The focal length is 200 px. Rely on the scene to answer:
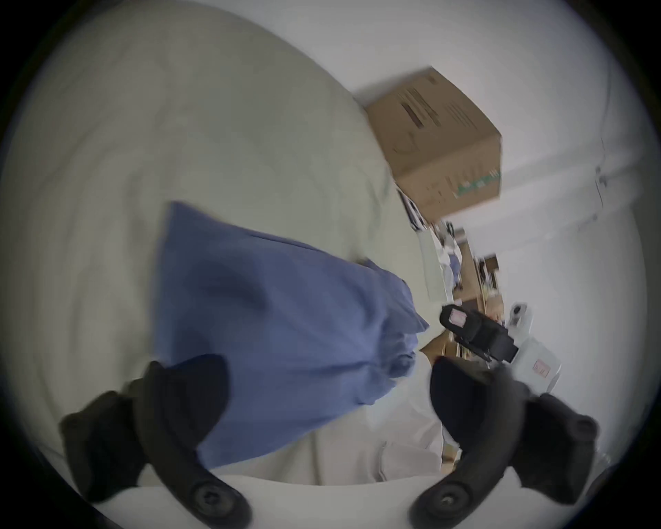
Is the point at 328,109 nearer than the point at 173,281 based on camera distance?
No

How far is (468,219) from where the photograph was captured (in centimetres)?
213.8

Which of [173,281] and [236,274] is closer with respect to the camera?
[173,281]

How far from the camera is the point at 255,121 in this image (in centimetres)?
21.0

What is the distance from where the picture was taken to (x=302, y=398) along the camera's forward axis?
0.15m

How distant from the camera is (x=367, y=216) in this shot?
38.8 cm

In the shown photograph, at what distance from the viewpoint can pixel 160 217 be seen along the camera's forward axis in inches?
4.26

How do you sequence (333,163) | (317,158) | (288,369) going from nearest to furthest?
(288,369) → (317,158) → (333,163)

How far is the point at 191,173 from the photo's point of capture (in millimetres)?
134

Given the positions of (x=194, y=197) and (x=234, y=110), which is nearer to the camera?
(x=194, y=197)

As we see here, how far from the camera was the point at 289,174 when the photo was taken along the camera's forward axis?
236 millimetres

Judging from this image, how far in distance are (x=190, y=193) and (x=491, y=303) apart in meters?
2.92

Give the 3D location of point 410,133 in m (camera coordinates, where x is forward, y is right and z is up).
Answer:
(0.688, 0.349, 0.578)

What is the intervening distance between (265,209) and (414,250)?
0.55m

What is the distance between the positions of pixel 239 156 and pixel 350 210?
0.21 m

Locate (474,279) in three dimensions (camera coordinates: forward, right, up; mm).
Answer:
(1352, 1197, -121)

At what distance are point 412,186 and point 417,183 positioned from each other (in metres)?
0.03

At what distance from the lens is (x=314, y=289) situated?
0.634 feet

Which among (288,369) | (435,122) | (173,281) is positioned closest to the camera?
(173,281)

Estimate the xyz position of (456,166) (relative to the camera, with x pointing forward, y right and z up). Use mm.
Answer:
(622, 509, 400)

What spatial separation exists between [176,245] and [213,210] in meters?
0.05

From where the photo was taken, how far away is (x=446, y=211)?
961 mm

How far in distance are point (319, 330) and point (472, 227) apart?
9.867 ft
